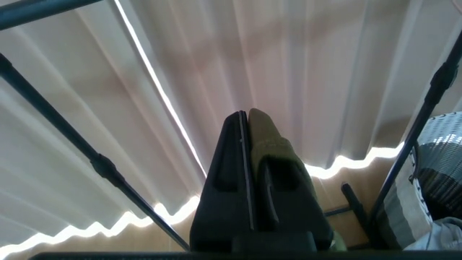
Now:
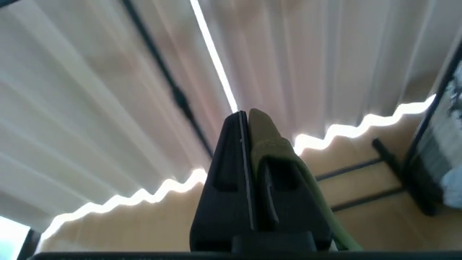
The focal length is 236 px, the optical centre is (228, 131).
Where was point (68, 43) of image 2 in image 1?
out of view
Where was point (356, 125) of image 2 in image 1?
[326, 167]
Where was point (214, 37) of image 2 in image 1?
[165, 83]
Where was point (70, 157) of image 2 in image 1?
[11, 190]
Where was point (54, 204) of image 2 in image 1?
out of view
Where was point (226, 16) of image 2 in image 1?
[176, 63]
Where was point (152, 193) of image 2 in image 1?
[108, 228]
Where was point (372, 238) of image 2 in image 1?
out of view
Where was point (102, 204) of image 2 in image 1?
[53, 235]
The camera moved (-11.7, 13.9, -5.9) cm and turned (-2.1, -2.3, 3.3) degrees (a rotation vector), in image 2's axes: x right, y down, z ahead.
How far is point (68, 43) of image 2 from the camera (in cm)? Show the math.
In image 1: out of view, so can't triangulate
Depth ≈ 67.4 cm
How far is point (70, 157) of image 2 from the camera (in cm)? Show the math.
In image 1: (11, 190)
Lens distortion: small
Without the rotation = (11, 190) rotated by (2.1, 2.3, -3.3) degrees = (33, 191)
Shift in x = 33 − 70 = -37 px
Pixels from centre = 33 − 228 = -195 px
Depth = (focal length × move right − pixels from centre × move ahead) / shift = (236 × (-11.7) − (-195) × (-5.9)) / (-37) = (-2761.2 − 1150.5) / (-37) = -3911.7 / (-37) = 105.7 cm
